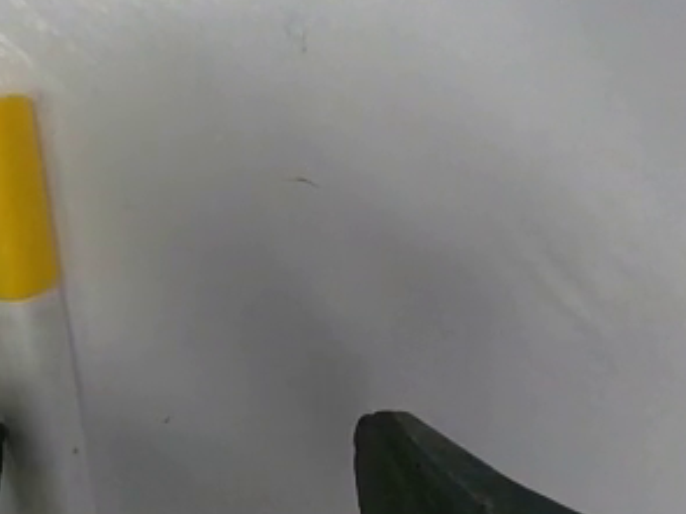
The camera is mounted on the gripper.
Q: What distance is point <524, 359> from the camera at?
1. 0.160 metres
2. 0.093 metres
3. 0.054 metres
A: 1.
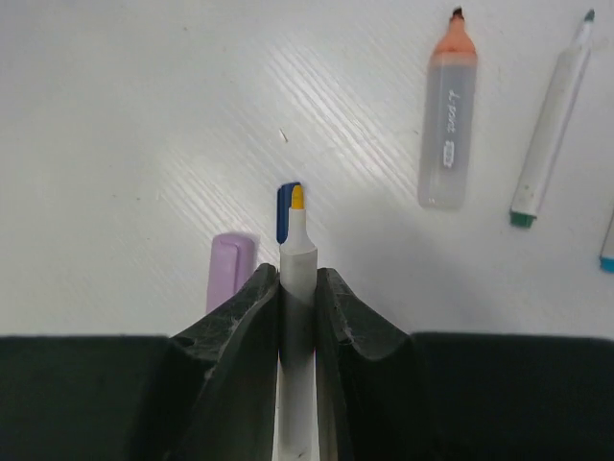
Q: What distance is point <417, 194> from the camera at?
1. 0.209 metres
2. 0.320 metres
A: 1.
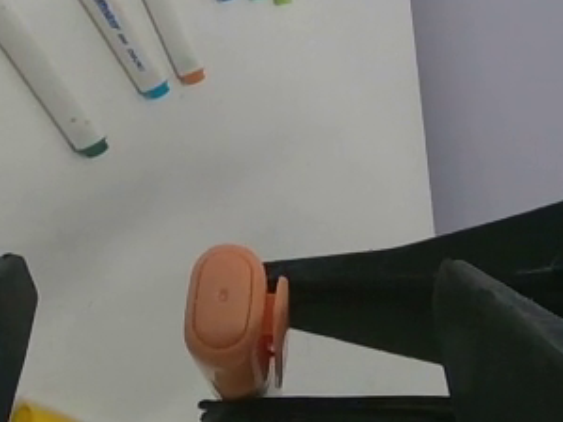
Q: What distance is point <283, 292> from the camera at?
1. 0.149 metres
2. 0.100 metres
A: 1.
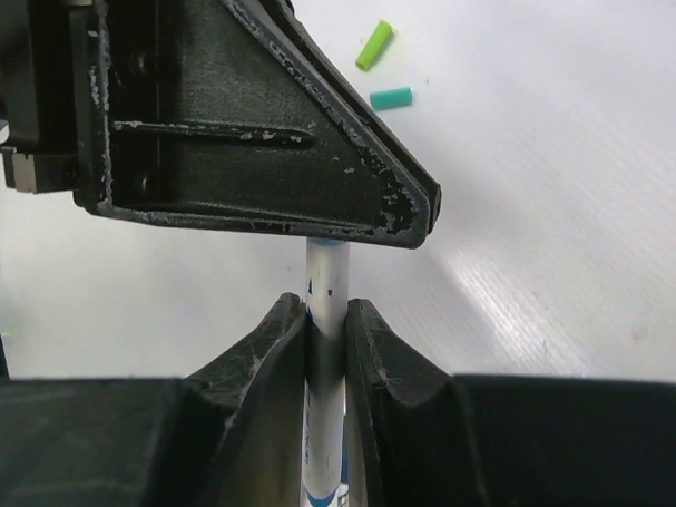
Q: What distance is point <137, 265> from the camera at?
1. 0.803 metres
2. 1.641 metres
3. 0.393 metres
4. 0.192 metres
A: 3.
